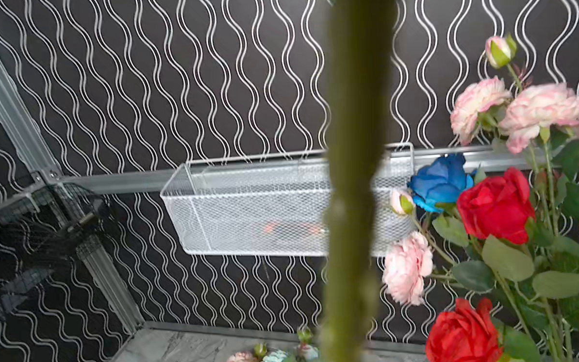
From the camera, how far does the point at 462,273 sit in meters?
0.31

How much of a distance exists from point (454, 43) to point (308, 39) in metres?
0.21

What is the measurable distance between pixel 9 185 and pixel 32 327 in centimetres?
28.1

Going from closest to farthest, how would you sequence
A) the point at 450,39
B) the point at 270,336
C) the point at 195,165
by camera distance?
the point at 450,39 → the point at 195,165 → the point at 270,336

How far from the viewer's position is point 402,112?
0.50 m

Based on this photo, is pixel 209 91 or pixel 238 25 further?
pixel 209 91

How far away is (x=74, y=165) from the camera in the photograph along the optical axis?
2.527ft

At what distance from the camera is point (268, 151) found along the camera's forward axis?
61.0 cm

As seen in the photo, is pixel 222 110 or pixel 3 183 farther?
pixel 3 183

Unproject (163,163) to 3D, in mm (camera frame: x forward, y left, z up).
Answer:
(698, 247, 29)

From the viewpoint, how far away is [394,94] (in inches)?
19.44

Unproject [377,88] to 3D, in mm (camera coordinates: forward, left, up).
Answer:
(71, -20, 19)

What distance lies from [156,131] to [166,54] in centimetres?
14.0

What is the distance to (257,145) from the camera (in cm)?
61.3

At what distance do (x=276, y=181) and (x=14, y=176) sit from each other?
1.841ft

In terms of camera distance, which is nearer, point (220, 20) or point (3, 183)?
point (220, 20)

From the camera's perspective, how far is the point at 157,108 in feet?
2.14

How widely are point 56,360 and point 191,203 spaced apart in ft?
1.85

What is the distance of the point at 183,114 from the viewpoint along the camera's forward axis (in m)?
0.64

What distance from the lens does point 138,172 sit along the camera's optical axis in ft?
2.29

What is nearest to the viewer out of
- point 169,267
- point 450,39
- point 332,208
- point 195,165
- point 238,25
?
point 332,208

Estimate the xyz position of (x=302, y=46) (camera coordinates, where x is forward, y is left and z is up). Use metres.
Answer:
(0.520, -0.023, 0.190)

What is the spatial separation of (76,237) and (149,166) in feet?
0.63
